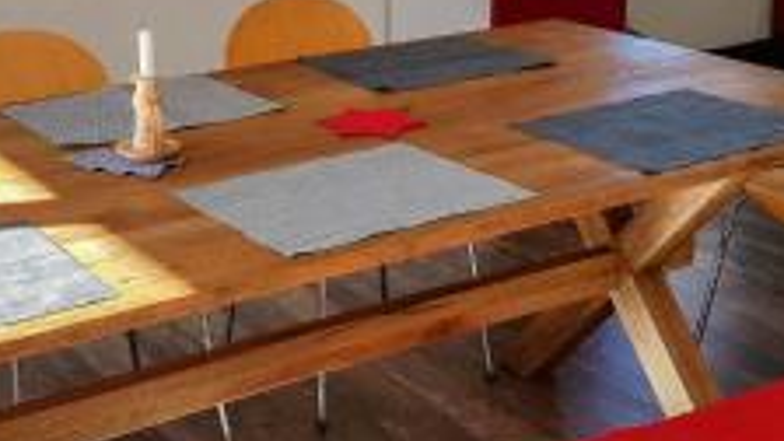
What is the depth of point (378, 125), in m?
2.35
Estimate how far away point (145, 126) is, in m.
2.19
